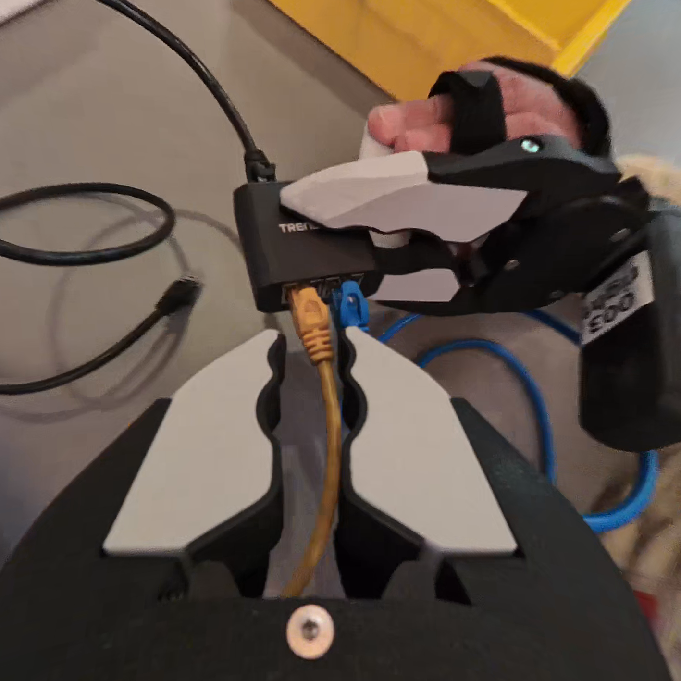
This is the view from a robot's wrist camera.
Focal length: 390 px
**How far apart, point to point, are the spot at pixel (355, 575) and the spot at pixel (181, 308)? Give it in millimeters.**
Around 207 millimeters, point to point.

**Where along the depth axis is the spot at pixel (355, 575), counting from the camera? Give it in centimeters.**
Somewhere near 23.1 centimeters.

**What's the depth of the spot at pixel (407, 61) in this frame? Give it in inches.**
It's roughly 12.3 inches from the lens.

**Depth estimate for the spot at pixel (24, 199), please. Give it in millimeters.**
Around 260 millimeters.

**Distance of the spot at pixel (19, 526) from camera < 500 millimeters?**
Yep.

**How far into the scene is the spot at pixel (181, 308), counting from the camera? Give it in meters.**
The spot at pixel (181, 308) sits about 0.262 meters away.

